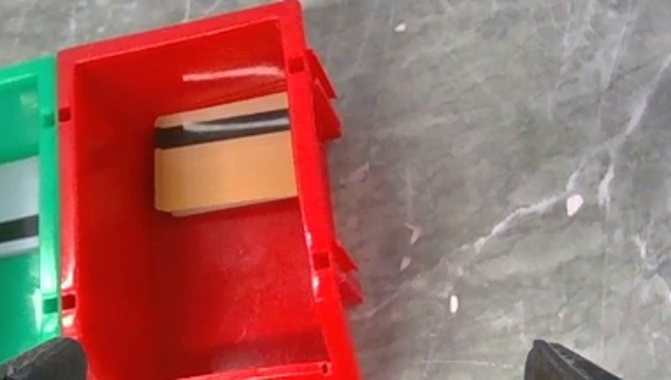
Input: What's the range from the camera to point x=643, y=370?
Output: 33.9cm
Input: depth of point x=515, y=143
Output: 38.8cm
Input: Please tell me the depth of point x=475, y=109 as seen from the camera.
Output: 39.9cm
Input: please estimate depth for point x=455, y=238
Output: 37.9cm
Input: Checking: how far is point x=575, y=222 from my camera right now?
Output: 36.9cm
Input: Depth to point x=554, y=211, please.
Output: 37.2cm
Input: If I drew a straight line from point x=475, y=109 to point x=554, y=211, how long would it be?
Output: 6.8cm
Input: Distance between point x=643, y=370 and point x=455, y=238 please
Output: 10.6cm
